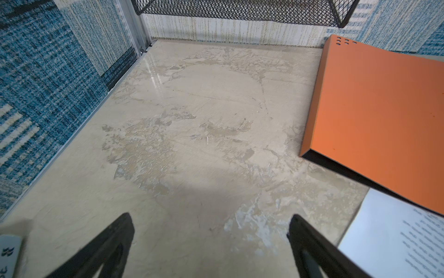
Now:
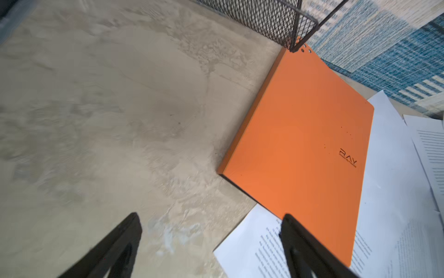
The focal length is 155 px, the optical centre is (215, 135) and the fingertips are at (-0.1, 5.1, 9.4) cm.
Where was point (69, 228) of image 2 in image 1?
[159, 219]
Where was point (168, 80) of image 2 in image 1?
[227, 90]
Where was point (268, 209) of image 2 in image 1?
[393, 192]
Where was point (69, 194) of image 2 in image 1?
[157, 187]
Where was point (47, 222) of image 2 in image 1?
[140, 214]
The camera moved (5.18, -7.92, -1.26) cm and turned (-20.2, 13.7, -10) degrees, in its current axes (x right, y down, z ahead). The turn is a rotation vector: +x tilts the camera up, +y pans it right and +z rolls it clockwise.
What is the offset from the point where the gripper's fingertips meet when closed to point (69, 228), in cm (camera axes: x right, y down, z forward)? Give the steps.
Same point in image 1: (159, 219)
Lens distortion: small
With the camera's turn undone = (159, 219) rotated by (20.2, -13.7, 10) degrees = (112, 150)
Disparity in y = 150 − 228 = -78 px
Pixels from centre = 150 − 135 = 15 px
Depth = (focal length × move down − pixels from centre × move ahead) ÷ disparity = (155 × (-7.92) − 15 × (-1.26)) ÷ (-78) = (-1227.6 − (-18.9)) ÷ (-78) = -1208.7 ÷ (-78) = 15.5 cm
Right of the camera ≈ -14.6 cm
Down from the camera ≈ 8.7 cm
Offset = (right, down, depth) − fingertips = (-14.6, 8.7, 15.5) − (-0.1, 5.1, 9.4) = (-14.5, 3.6, 6.1) cm
Between the fingers? no
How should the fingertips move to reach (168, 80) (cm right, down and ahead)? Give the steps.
Same point in image 1: (227, 90)
Lens distortion: small
With the camera's turn undone = (227, 90) rotated by (20.2, -13.7, 10) degrees = (203, 21)
Disparity in y = 21 − 80 = -59 px
Pixels from centre = 21 − 135 = -114 px
Depth = (focal length × move down − pixels from centre × move ahead) ÷ disparity = (155 × (-7.92) − (-114) × (-1.26)) ÷ (-59) = (-1227.6 − 143.64) ÷ (-59) = -1371.24 ÷ (-59) = 23.2 cm
Right of the camera ≈ -7.0 cm
Down from the camera ≈ -7.6 cm
Offset = (right, down, depth) − fingertips = (-7.0, -7.6, 23.2) − (-0.1, 5.1, 9.4) = (-6.9, -12.7, 13.8) cm
Between the fingers? no
